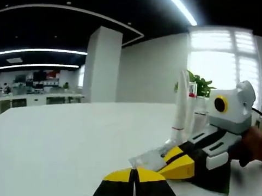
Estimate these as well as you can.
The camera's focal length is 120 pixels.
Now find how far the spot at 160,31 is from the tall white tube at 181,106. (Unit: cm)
about 333.8 cm
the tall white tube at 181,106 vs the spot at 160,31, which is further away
the spot at 160,31
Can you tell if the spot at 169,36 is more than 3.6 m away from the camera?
no
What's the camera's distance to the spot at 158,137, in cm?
about 29.2 cm
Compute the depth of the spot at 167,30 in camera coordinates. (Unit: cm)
about 271.4 cm
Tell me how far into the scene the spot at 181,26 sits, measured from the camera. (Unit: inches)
about 92.9 in
